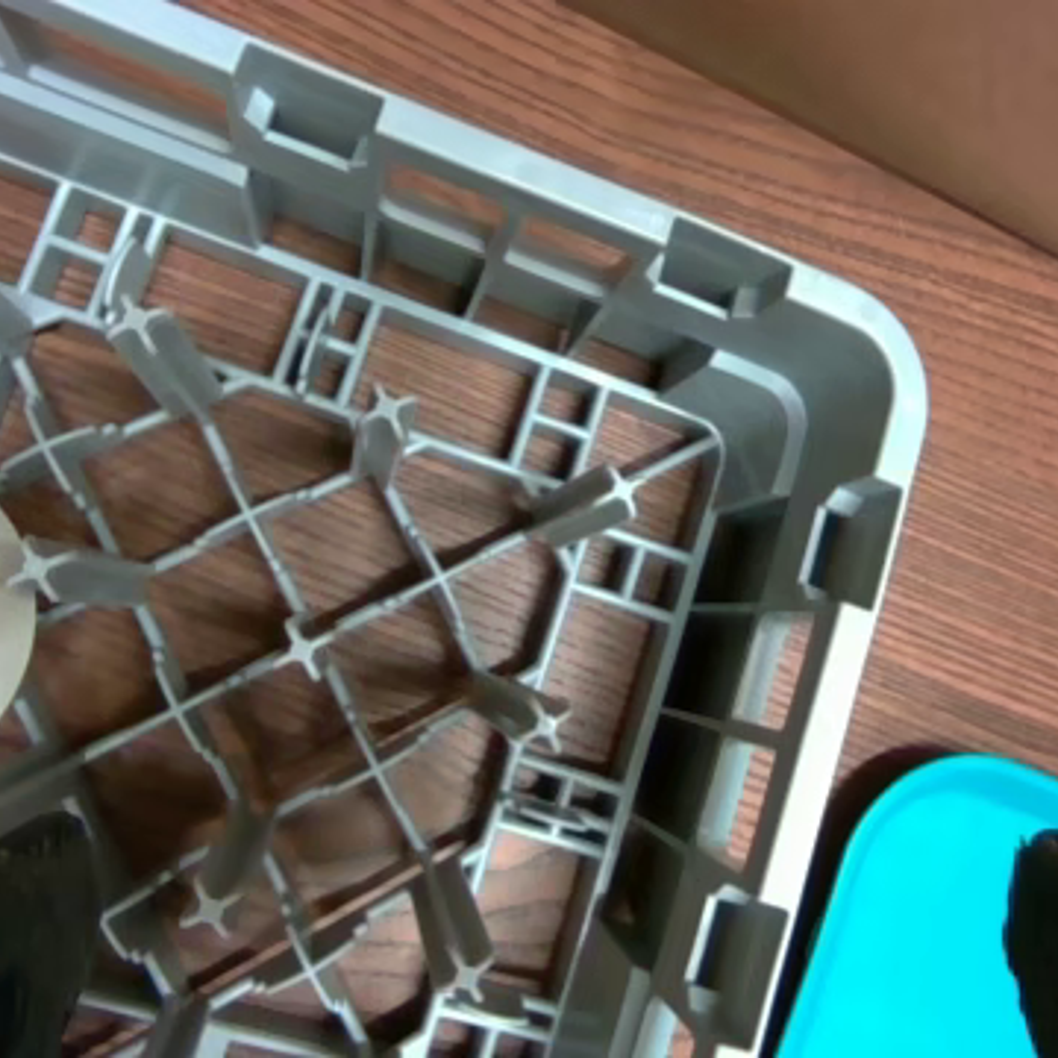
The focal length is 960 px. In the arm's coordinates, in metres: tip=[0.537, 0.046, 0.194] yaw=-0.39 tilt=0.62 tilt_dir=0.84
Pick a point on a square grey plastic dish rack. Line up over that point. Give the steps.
Square grey plastic dish rack: at (501, 592)
Spot straight below the gripper: (404, 722)
Gap right in the image ~ 0.027 m
Gap up in the image ~ 0.038 m
Image right, in the arm's axes = (cos(yaw), sin(yaw)) = (cos(-0.39), sin(-0.39)) = (0.925, -0.380)
Image up, in the arm's axes = (-sin(yaw), cos(yaw)) = (0.380, 0.925)
Move = gap right * image right + gap up * image up = 0.027 * (0.925, -0.380) + 0.038 * (0.380, 0.925) = (0.039, 0.025) m
New position = tip + move = (0.537, 0.046) + (0.039, 0.025) = (0.576, 0.071) m
Distance to move = sqrt(0.039**2 + 0.025**2) = 0.046 m
Lined up already (within 0.02 m)? 0.046 >= 0.02, so no
